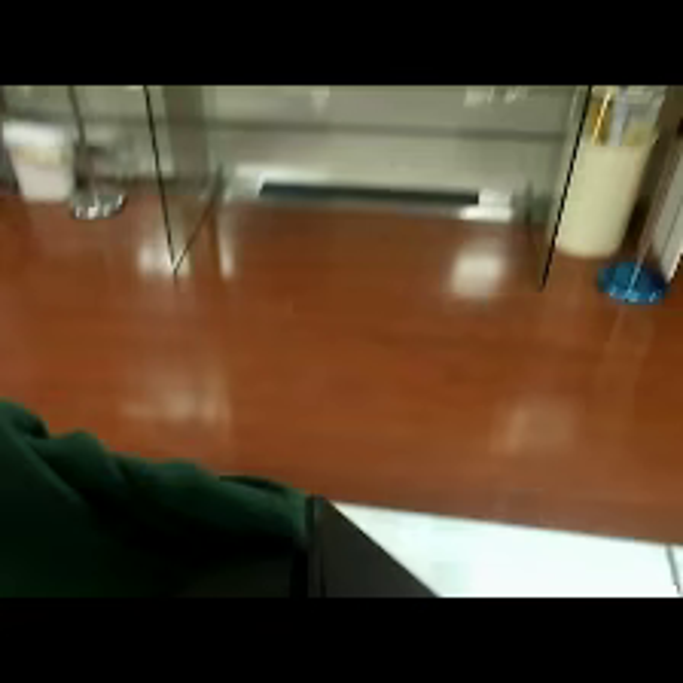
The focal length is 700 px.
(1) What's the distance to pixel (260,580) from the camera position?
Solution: 13.8 centimeters
